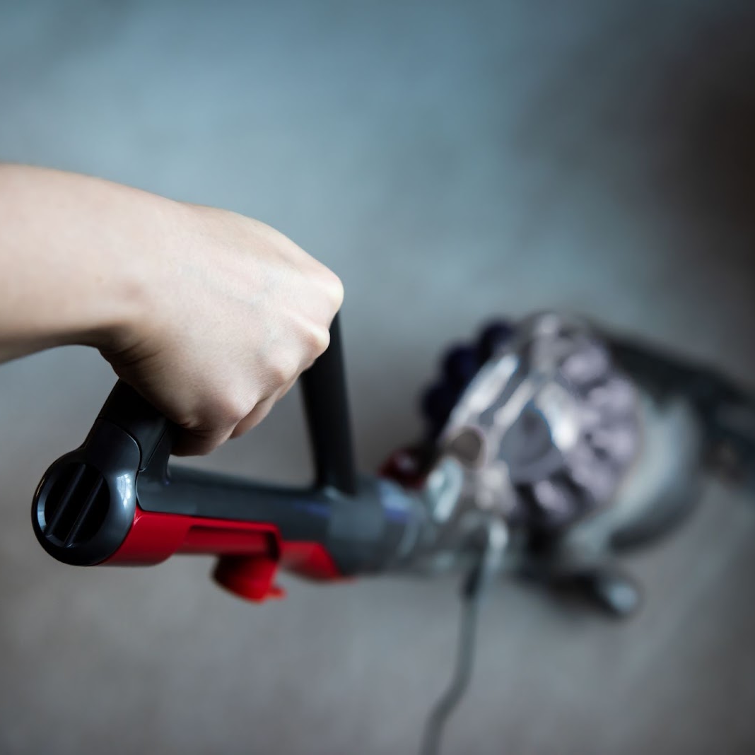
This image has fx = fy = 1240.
Prompt: Give me the depth of the vacuum body. Give it in centimeters.
Response: Roughly 74.0 centimetres

Prompt: Guess how far the vacuum handle is from the lens. Give it in centimeters.
Response: Roughly 56.0 centimetres

Prompt: closer one? the spot at (5, 496) / the spot at (568, 395)
Response: The spot at (568, 395)

Prompt: Find which of the spot at (21, 204) and the spot at (647, 645) lies farther from the camera.
Response: The spot at (647, 645)

